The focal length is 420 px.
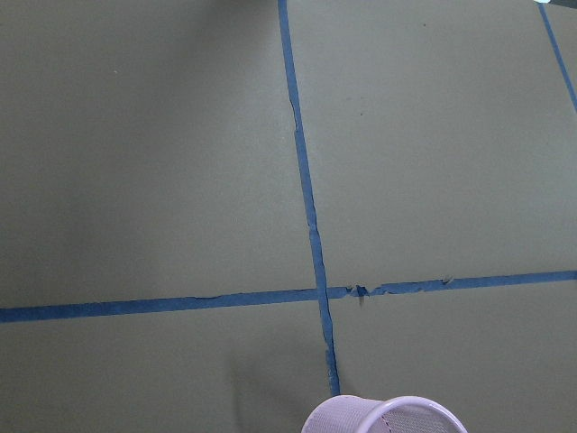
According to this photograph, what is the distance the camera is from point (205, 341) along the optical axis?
0.327 metres

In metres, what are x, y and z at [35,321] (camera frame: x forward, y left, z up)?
(0.299, 0.181, -0.074)

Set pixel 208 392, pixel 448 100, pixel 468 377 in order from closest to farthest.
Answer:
pixel 208 392
pixel 468 377
pixel 448 100

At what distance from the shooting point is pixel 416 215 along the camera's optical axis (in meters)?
0.423

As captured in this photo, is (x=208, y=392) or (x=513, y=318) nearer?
(x=208, y=392)

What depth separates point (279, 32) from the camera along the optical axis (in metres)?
0.452

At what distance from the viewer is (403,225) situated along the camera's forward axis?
0.415 meters

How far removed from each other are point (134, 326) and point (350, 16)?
408mm

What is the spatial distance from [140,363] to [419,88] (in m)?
0.405

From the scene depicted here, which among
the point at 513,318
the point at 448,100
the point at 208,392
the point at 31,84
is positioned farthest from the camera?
the point at 448,100

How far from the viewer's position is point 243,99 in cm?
41.1

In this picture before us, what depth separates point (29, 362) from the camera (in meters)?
0.290

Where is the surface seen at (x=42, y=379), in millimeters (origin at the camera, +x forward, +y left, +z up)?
(289, 170, -111)

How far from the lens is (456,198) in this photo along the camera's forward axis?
1.462ft

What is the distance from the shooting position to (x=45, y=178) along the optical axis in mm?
334

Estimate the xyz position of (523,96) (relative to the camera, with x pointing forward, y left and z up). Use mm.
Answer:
(532, -298, 156)

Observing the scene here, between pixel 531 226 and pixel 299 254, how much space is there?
0.274 m

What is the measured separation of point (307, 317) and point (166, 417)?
13.2 centimetres

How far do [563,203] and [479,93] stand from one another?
0.163m

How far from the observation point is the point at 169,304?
0.329 m

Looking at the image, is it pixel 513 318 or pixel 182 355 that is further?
pixel 513 318

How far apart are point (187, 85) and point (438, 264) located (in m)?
0.298
